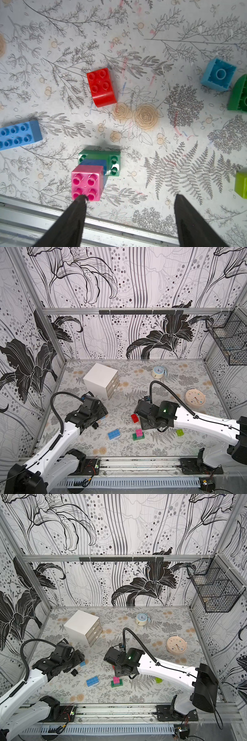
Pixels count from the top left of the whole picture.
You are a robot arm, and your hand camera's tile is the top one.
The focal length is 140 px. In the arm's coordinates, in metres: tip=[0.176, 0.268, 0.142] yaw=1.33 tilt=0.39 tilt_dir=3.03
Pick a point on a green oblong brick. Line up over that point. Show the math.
Green oblong brick: at (115, 160)
Where the gripper would land: (135, 149)
Error right in the image: about -0.029 m
Error up in the image: about -0.010 m
Image right, in the arm's axes = (cos(yaw), sin(yaw)) = (cos(1.33), sin(1.33)) = (0.238, 0.971)
Image up, in the arm's axes = (-sin(yaw), cos(yaw)) = (-0.971, 0.238)
Move = error right * image right + error up * image up = -0.029 * (0.238, 0.971) + (-0.010) * (-0.971, 0.238) = (0.003, -0.031) m
New position = tip + move = (0.176, 0.268) + (0.003, -0.031) = (0.179, 0.237) m
Distance to move = sqrt(0.003^2 + (-0.031)^2) = 0.031 m
Lined up already (within 0.02 m)? 0.031 >= 0.02, so no
